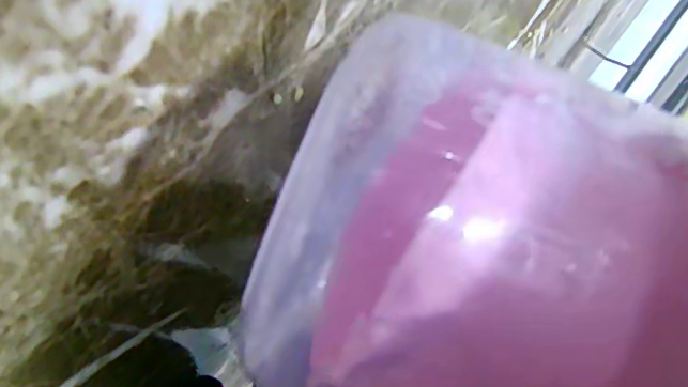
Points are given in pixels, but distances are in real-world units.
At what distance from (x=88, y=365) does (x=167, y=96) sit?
0.205ft

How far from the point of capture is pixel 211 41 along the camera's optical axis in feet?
0.313

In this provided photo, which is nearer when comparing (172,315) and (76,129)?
(76,129)

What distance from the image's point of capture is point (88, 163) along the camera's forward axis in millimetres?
91

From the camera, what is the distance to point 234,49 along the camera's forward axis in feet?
0.330

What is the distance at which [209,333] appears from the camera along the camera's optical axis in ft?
0.518

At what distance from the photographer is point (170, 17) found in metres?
0.086

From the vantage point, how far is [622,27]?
405mm

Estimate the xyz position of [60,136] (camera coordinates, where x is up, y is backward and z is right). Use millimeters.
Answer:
(8, -84, -40)

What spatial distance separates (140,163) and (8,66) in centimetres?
3.0

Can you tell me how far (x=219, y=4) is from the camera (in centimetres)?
9.2

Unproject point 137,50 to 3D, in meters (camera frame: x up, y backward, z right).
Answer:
(0.021, -0.085, -0.030)

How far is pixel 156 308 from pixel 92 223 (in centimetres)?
3.7

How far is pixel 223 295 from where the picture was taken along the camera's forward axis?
0.495 feet

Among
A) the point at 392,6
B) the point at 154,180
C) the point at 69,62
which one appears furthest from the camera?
the point at 392,6

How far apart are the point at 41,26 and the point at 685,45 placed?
0.441 m

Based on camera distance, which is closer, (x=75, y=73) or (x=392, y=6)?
(x=75, y=73)

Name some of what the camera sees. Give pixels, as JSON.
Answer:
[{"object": "cup", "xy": [517, 302]}]
